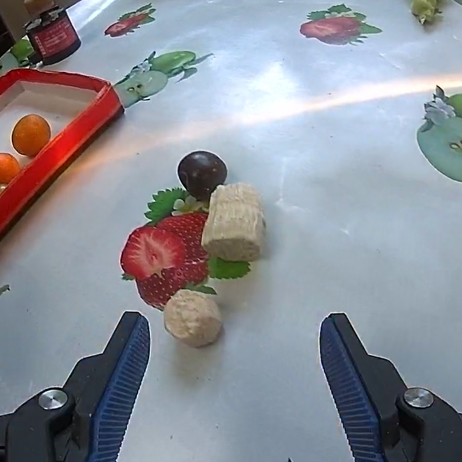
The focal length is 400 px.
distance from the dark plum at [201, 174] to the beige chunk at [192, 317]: 8.4 centimeters
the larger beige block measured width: 2.8 centimeters
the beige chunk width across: 2.7 centimeters
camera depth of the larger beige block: 18.6 centimeters
